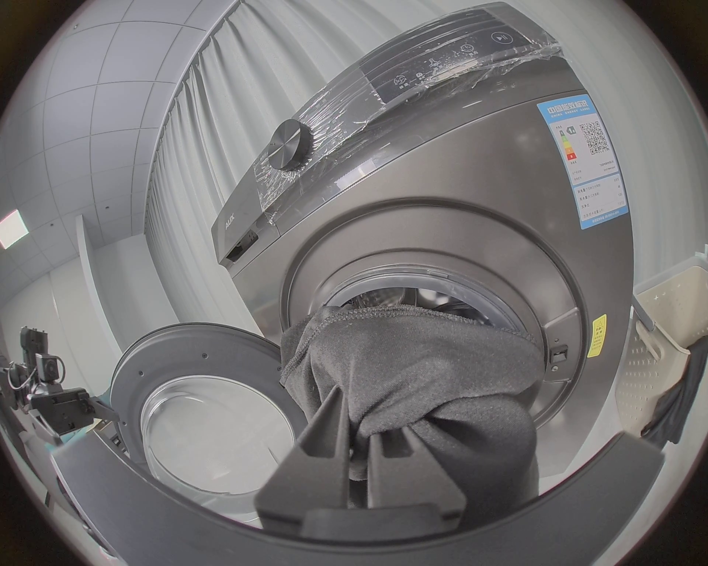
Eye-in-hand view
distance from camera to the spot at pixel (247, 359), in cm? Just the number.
28.4
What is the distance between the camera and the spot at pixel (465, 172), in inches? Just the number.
5.2
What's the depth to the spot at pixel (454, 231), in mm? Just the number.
160
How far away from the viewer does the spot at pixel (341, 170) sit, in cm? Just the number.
17.5
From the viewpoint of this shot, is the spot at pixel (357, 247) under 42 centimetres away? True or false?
True
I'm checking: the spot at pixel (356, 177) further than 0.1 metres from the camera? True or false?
True
